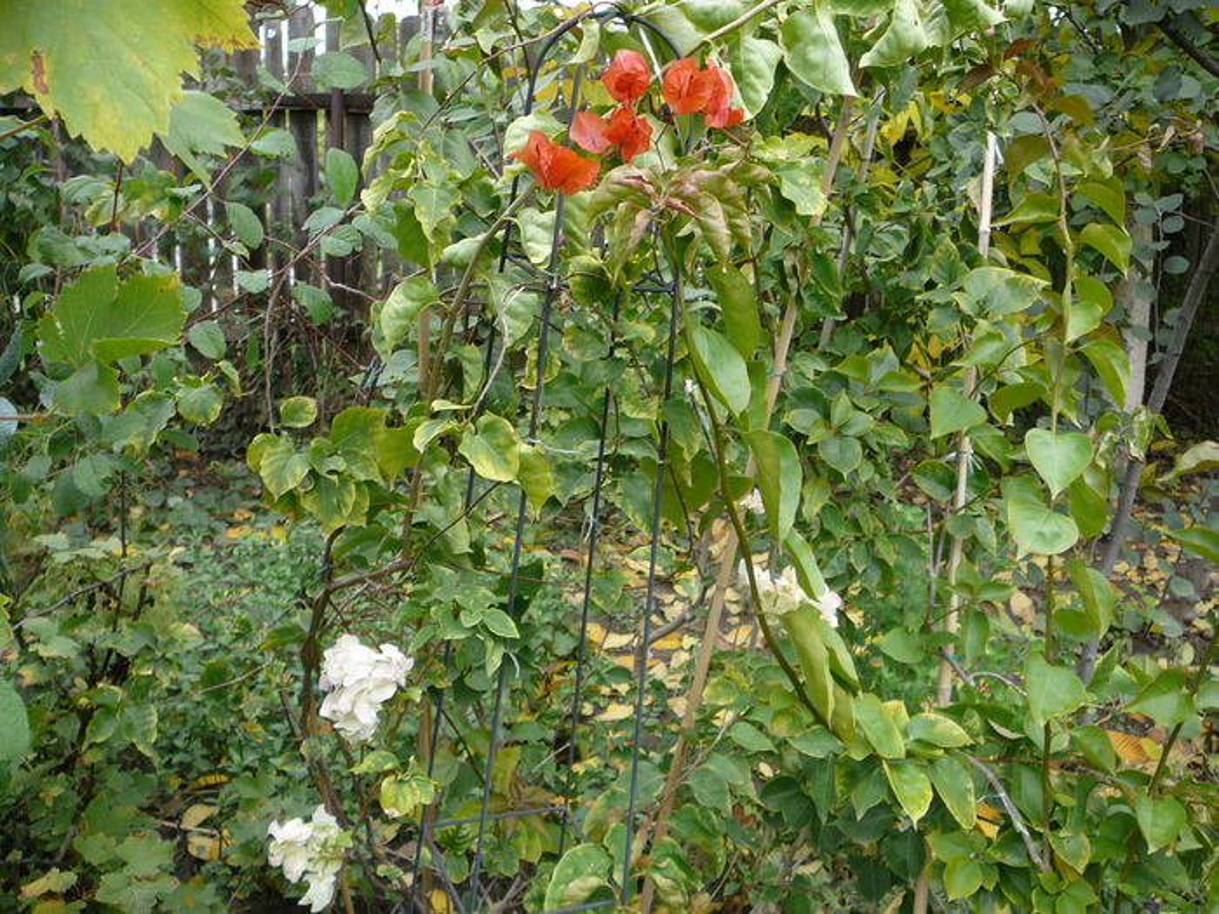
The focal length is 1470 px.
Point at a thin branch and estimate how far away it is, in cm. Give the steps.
Location: (1012, 813)
Endpoints: (972, 756), (1047, 871)
Apparent span = √((1047 - 972)² + (871 - 756)²) = 137 px
Physical span ≈ 10.7 cm
Distance from the camera = focal length × physical span / apparent span = 1470 × 10.7 / 137 = 114.8 cm
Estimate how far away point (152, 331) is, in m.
0.943
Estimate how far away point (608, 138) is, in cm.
90.4
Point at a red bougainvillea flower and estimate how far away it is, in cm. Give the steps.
Location: (556, 164)
Endpoints: (514, 152), (591, 181)
Apparent span = √((591 - 514)² + (181 - 152)²) = 82 px
Physical span ≈ 5.2 cm
Distance from the camera = focal length × physical span / apparent span = 1470 × 5.2 / 82 = 93.2 cm
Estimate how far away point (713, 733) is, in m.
1.271
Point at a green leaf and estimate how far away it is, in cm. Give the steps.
Location: (112, 317)
Endpoints: (39, 335), (180, 302)
Apparent span = √((180 - 39)² + (335 - 302)²) = 145 px
Physical span ≈ 9.3 cm
Distance from the camera = focal length × physical span / apparent span = 1470 × 9.3 / 145 = 94.3 cm
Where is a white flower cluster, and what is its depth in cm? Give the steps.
Location: (359, 685)
Endpoints: (340, 732), (382, 645)
Apparent span = √((382 - 340)² + (732 - 645)²) = 97 px
Physical span ≈ 7.1 cm
Distance from the camera = focal length × physical span / apparent span = 1470 × 7.1 / 97 = 107.6 cm
